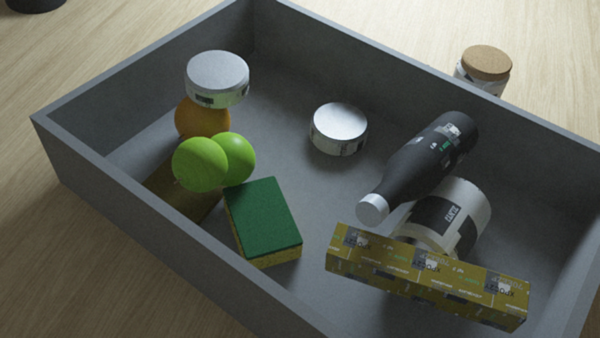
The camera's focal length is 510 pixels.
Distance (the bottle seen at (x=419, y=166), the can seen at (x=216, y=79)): 284 mm
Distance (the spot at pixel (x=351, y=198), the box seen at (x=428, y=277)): 210 mm
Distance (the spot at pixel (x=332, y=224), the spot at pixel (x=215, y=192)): 159 mm
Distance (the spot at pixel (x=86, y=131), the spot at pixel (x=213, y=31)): 242 mm
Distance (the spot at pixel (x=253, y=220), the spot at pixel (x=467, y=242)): 249 mm
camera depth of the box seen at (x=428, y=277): 493 mm
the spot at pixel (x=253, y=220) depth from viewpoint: 609 mm
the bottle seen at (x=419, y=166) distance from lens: 546 mm
